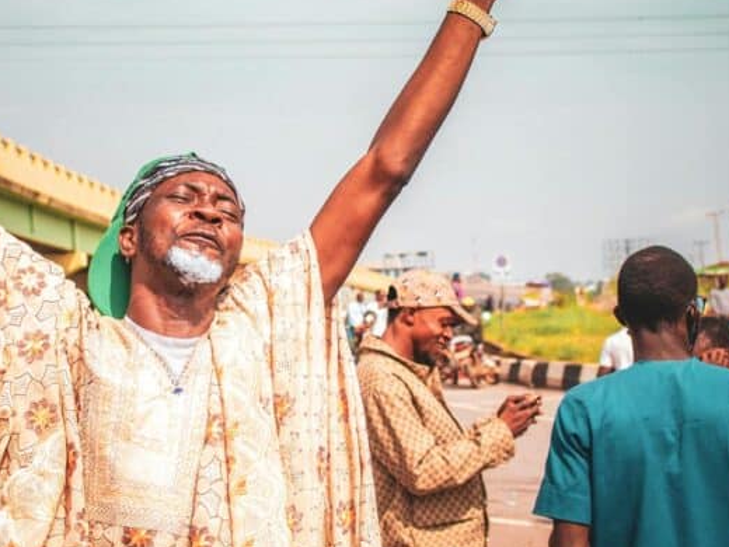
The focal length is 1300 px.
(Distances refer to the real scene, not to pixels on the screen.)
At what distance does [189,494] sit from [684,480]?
4.18ft

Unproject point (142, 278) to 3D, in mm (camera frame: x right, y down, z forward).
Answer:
(-544, 12, 3168)

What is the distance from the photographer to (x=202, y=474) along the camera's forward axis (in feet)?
9.66

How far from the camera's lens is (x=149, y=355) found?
3.05m

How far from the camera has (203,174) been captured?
3234mm

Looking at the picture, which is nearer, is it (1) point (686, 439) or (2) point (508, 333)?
(1) point (686, 439)

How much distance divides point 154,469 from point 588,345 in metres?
37.6

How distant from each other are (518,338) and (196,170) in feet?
146

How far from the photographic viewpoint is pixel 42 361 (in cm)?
292

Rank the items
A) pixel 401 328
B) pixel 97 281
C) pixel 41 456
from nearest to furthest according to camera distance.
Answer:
pixel 41 456 → pixel 97 281 → pixel 401 328

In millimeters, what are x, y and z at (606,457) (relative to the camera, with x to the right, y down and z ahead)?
(626, 478, 3391)

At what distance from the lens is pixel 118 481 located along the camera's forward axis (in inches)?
115

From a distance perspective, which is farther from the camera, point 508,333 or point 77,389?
point 508,333

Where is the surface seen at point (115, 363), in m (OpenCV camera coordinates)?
(-0.58, 0.21, 3.01)

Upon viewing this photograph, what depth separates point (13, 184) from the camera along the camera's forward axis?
34635 mm

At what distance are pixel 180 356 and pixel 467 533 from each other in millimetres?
1776

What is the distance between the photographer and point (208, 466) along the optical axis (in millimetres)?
2954

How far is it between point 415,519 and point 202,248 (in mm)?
1718

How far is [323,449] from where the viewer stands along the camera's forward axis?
3.08 meters

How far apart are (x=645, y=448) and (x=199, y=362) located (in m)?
1.17

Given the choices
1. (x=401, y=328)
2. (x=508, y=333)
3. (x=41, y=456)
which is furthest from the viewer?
(x=508, y=333)

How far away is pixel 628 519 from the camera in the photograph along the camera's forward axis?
11.0 feet

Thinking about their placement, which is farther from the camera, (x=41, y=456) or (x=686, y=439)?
(x=686, y=439)
